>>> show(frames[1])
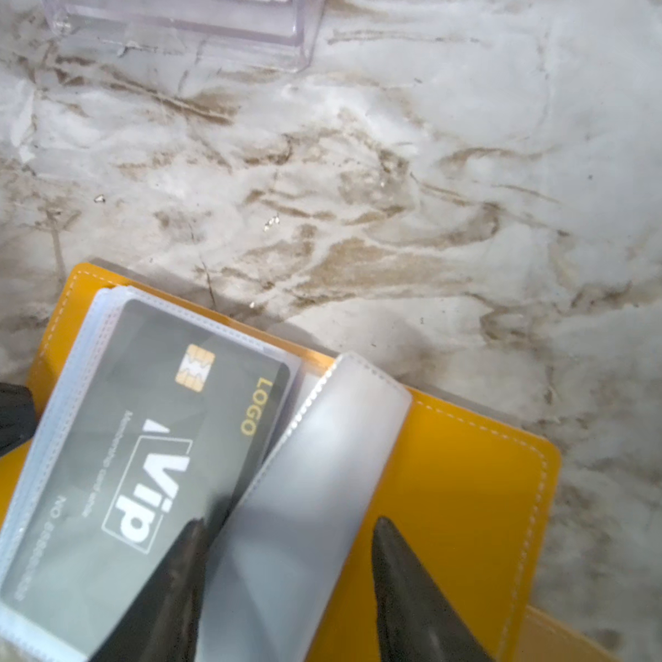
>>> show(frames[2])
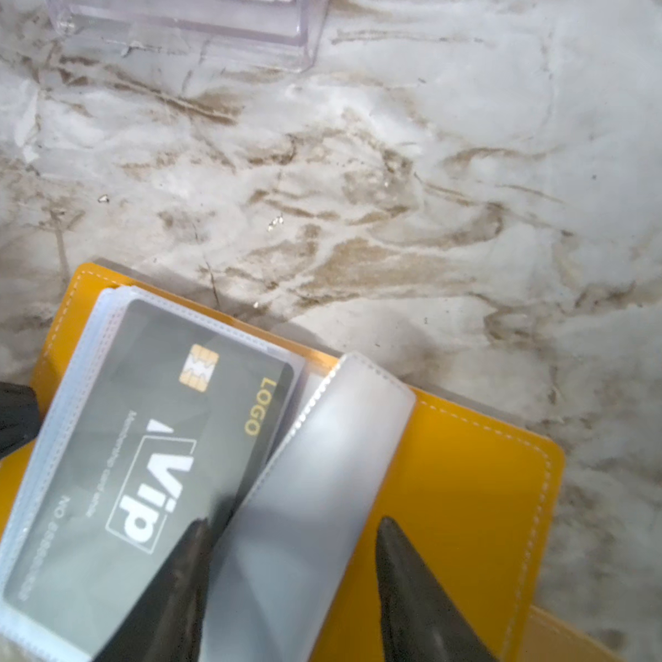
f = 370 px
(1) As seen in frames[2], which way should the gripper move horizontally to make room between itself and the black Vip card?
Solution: right
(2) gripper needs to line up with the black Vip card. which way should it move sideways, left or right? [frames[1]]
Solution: left
